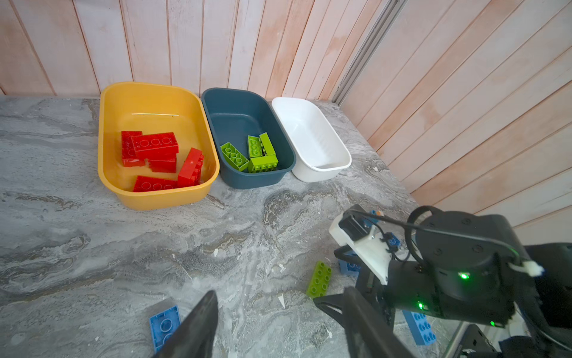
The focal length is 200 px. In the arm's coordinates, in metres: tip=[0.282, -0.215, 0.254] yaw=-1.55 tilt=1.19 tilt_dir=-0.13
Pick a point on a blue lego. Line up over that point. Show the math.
Blue lego: pixel (164, 322)
Where the gripper would land: (218, 338)
Gap right in the picture ~ -0.071 m
Gap up in the picture ~ 0.012 m
Picture right, in the arm's axes = (cos(yaw), sin(yaw)) = (cos(-1.55), sin(-1.55)) = (0.021, -1.000)
Picture up, in the arm's axes = (-sin(yaw), cos(yaw)) = (1.000, 0.021)
Move = gap right * picture right + gap up * picture up = -0.071 * (0.021, -1.000) + 0.012 * (1.000, 0.021) = (0.011, 0.071) m
New position = tip + move = (0.282, -0.215) + (0.011, 0.071) = (0.293, -0.144) m
Distance to move = sqrt(0.011**2 + 0.071**2) = 0.072 m
Lined up already (within 0.02 m)? 0.072 >= 0.02, so no
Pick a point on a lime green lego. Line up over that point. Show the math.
Lime green lego: pixel (316, 290)
Where the gripper would land: (218, 338)
Gap right in the picture ~ 0.152 m
Gap up in the picture ~ 0.065 m
Picture right, in the arm's axes = (cos(yaw), sin(yaw)) = (cos(-1.55), sin(-1.55)) = (0.021, -1.000)
Picture up, in the arm's axes = (-sin(yaw), cos(yaw)) = (1.000, 0.021)
Move = gap right * picture right + gap up * picture up = 0.152 * (0.021, -1.000) + 0.065 * (1.000, 0.021) = (0.068, -0.151) m
New position = tip + move = (0.282, -0.215) + (0.068, -0.151) = (0.350, -0.366) m
Distance to move = sqrt(0.068**2 + (-0.151)**2) = 0.166 m
Lined up already (within 0.02 m)? 0.166 >= 0.02, so no
